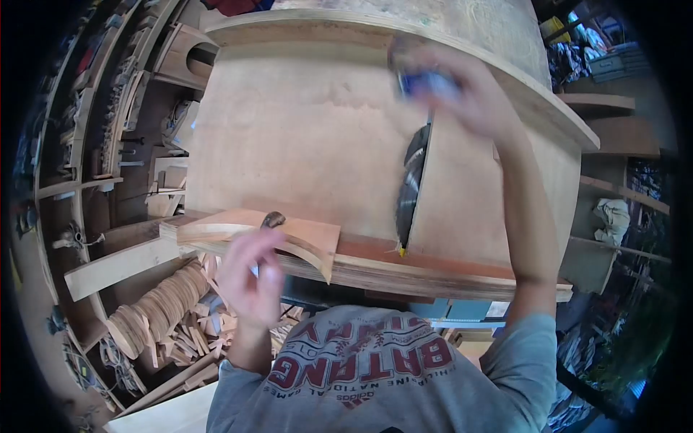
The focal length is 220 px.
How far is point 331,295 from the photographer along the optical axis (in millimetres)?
548

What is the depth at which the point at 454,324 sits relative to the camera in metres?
0.597

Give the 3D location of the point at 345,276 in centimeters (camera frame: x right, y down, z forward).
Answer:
(-0.7, 9.3, 40.9)

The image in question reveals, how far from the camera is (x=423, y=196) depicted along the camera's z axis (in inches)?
18.96

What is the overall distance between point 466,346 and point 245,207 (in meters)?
1.092

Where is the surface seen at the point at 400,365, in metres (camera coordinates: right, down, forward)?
(0.072, 0.193, 0.259)

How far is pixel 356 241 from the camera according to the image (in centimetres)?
48.2

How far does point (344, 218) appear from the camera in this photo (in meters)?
0.492

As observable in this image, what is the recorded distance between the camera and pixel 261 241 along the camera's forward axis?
0.194 metres

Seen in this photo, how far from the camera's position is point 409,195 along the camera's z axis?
1.565ft

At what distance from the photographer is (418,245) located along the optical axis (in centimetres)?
50.2

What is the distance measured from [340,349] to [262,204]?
35.6 cm

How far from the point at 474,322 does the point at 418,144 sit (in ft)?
1.917

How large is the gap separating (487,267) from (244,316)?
1.726ft

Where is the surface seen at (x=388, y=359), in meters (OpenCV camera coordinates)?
(0.058, 0.195, 0.282)

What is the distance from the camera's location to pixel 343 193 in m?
0.478

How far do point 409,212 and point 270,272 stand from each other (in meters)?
0.381
